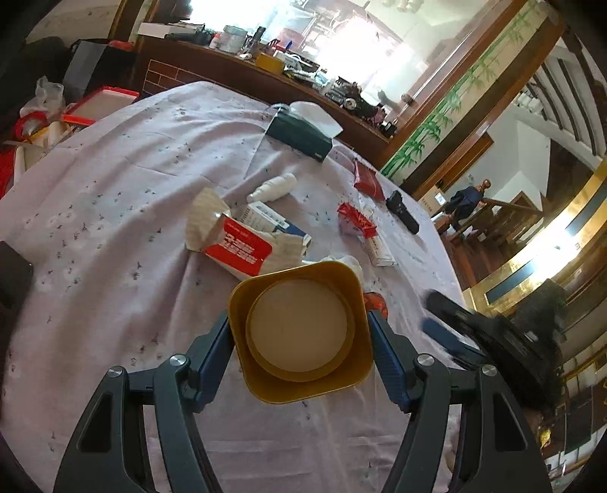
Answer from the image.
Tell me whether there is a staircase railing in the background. Yes, there is.
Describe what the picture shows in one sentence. A black two-fingered gripper is at a yellow, square-rimmed container above a bed or table covered with a pale patterned cloth, where packets, small boxes and a white bottle are scattered, with a wooden shelf and a staircase in the background.
Report the depth difference of the point at <409, 303> with respect to the point at <129, 226>. In cm, please. 17.3 cm
Is the point at <170, 199> farther from the camera than the square yellow plastic cup located at <301, 330>, or is it the other way around? The point at <170, 199>
I need to know which is nearer the camera, the point at <149, 215> or the point at <252, 340>. The point at <252, 340>
Straight-line distance, the square yellow plastic cup located at <301, 330> to the point at <129, 226> in cm? 19.8 cm
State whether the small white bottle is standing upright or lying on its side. Lying on its side
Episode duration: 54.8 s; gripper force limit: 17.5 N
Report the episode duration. 54.8 s
